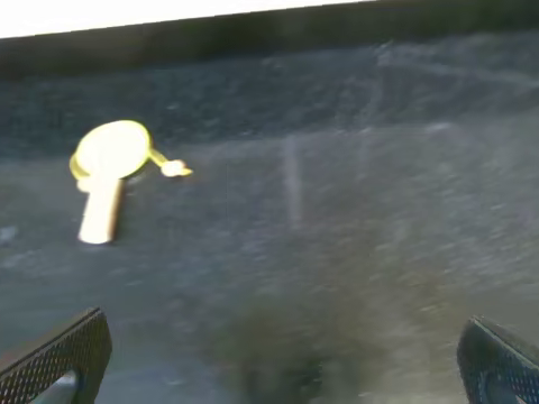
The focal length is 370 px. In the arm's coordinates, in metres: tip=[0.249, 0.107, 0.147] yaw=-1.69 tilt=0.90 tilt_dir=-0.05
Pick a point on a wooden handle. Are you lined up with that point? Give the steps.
Wooden handle: at (104, 186)
Where the gripper would land if lowered straight down: (304, 342)
Offset right in the image ≈ -0.142 m
Offset up in the image ≈ 0.099 m
Image right, in the arm's axes = (cos(yaw), sin(yaw)) = (cos(-1.69), sin(-1.69)) = (-0.119, -0.993)
Image up, in the arm's axes = (-sin(yaw), cos(yaw)) = (0.993, -0.119)
Move = offset right × image right + offset up × image up = -0.142 × (-0.119, -0.993) + 0.099 × (0.993, -0.119) = (0.115, 0.129) m
Target = tip + move = (0.249, 0.107) + (0.115, 0.129) = (0.364, 0.236) m
Length of the move = √(0.115² + 0.129²) = 0.173 m
Lined up (within 0.02 m)? 0.173 ≥ 0.02, so no
